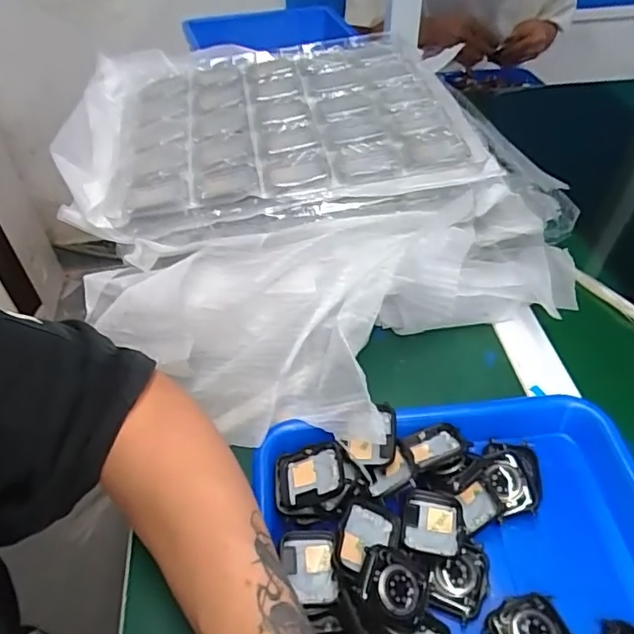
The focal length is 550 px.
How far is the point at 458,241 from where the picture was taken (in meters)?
0.428

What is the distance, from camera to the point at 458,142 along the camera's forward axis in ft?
1.428

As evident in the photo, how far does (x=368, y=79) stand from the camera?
526 mm

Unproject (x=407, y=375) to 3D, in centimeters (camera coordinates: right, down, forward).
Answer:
(7.6, 4.9, 46.1)

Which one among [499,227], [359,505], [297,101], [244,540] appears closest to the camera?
[244,540]

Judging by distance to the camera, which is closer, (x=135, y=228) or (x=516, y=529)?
(x=516, y=529)

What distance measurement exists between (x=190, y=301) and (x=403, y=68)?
1.074 ft

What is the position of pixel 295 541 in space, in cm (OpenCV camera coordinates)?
(-1.3, 14.0, 34.0)

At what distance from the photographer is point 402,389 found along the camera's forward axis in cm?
45.7

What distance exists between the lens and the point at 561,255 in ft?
1.681

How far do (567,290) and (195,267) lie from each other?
13.56 inches

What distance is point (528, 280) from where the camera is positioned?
1.492 feet

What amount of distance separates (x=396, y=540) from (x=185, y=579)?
0.131 m

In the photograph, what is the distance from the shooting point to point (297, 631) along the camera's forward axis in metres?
0.228

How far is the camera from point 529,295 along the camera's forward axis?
0.465 m

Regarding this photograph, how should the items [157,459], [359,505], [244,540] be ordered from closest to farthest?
[244,540] → [157,459] → [359,505]

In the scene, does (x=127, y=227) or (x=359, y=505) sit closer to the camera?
(x=359, y=505)

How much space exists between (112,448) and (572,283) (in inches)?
16.73

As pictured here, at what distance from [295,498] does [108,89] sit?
1.465 ft

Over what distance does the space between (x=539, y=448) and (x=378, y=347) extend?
5.85 inches

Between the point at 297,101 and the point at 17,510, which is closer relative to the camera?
the point at 17,510

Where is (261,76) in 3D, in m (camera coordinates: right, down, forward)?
(-0.058, -0.251, 0.572)

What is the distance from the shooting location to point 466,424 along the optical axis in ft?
1.279
